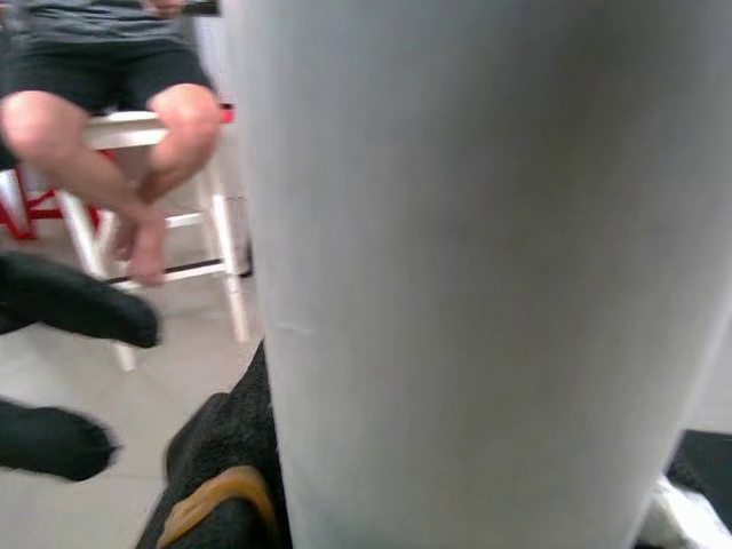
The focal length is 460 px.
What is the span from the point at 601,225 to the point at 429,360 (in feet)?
0.073

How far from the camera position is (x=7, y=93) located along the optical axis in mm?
852

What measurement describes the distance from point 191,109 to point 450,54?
1025mm

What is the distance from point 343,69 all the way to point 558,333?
3.5cm

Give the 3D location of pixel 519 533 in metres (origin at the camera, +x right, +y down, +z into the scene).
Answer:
(0.020, 0.035, 0.061)

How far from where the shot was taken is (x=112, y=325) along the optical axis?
0.159m

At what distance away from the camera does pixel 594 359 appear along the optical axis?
0.164 ft

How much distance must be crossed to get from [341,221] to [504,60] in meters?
0.022

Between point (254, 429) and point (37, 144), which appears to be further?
point (37, 144)

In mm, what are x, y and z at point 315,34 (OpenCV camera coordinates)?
(-5, -23, 44)

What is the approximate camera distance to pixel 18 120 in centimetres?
83.1

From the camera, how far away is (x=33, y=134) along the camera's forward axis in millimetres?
838

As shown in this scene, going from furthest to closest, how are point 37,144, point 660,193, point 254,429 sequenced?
point 37,144 → point 254,429 → point 660,193

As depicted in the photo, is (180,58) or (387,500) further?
(180,58)

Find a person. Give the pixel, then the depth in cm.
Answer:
[103,116], 96.6 cm

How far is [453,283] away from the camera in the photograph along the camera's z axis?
47 mm

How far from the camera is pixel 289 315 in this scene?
2.32 inches

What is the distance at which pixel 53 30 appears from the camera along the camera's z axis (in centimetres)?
91.5
